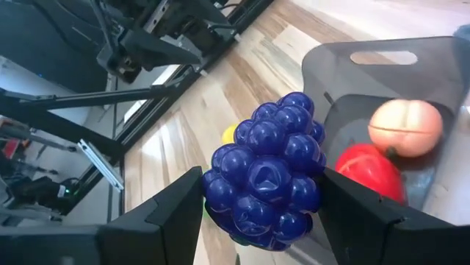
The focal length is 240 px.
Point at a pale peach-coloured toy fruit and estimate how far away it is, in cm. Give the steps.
Position in the image: (405, 127)
Edge pixels: (403, 157), (407, 100)
Apparent size = √((407 - 403)² + (157 - 100)²) = 57 px
True size ≈ 4.9 cm
Depth = focal length · true size / apparent size = 240 · 4.9 / 57 = 20.6 cm
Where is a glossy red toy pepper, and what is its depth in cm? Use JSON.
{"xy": [369, 171], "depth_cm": 19.3}
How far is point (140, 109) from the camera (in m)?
0.638
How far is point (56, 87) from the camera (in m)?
3.501
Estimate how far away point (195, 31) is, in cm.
49.3
